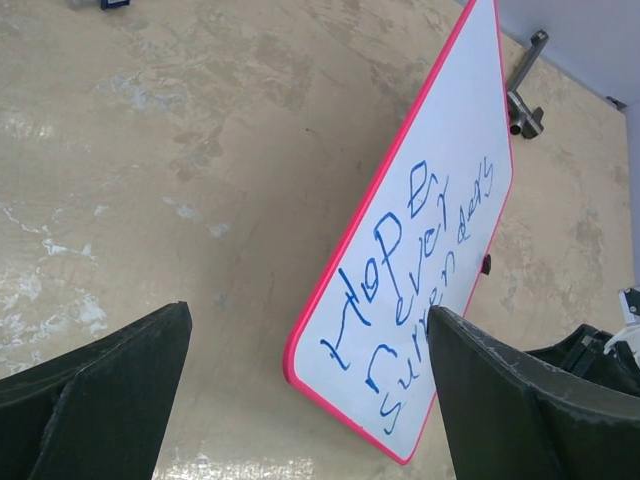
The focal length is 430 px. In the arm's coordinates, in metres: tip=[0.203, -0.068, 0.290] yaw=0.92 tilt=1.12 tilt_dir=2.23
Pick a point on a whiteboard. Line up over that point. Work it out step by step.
Whiteboard: at (403, 267)
Spot straight below the gripper: (171, 327)
Offset right in the picture ≈ 0.159 m
Offset up in the picture ≈ 0.049 m
Picture right, in the arm's axes = (cos(yaw), sin(yaw)) = (cos(0.92), sin(0.92)) = (0.606, 0.796)
Picture up, in the arm's axes = (-sin(yaw), cos(yaw)) = (-0.796, 0.606)
Move = offset right * picture right + offset up * picture up = 0.159 * (0.606, 0.796) + 0.049 * (-0.796, 0.606) = (0.057, 0.156) m
New position = tip + move = (0.203, -0.068) + (0.057, 0.156) = (0.260, 0.088) m
Distance to move = sqrt(0.057^2 + 0.156^2) = 0.166 m
Lined up already (within 0.02 m)? 0.166 >= 0.02, so no
